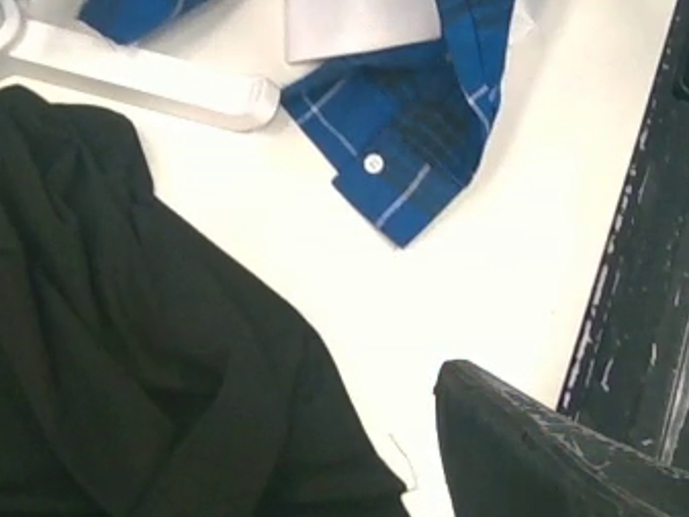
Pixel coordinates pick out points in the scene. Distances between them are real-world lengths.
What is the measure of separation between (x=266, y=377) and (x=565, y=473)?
283mm

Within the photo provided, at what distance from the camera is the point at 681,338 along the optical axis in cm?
51.0

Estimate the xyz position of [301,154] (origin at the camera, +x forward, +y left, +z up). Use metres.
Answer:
(0.493, 0.028, 0.064)

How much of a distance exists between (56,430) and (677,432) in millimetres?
349

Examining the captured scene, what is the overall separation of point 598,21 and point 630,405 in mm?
279

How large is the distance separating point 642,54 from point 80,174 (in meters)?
0.410

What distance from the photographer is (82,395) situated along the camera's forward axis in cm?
34.9

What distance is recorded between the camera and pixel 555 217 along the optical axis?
52.3 cm

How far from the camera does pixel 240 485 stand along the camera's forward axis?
337mm

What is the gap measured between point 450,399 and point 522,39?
473 millimetres

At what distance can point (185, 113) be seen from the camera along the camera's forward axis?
1.569 feet

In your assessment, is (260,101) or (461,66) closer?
(461,66)

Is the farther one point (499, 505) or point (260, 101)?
point (260, 101)

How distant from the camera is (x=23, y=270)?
0.361 meters

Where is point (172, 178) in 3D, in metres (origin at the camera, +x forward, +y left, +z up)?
(0.465, 0.103, 0.047)

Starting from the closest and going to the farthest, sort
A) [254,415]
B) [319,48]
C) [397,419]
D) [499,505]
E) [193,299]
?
[499,505] → [254,415] → [193,299] → [397,419] → [319,48]

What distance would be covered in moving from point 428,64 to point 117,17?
0.635ft

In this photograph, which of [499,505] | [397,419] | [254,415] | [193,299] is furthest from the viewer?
[397,419]

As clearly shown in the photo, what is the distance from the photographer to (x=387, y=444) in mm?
442

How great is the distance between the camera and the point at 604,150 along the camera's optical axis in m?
0.552

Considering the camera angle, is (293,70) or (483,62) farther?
(293,70)

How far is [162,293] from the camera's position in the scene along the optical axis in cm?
39.0

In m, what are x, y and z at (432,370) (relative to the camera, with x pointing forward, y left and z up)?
(0.464, -0.048, -0.064)
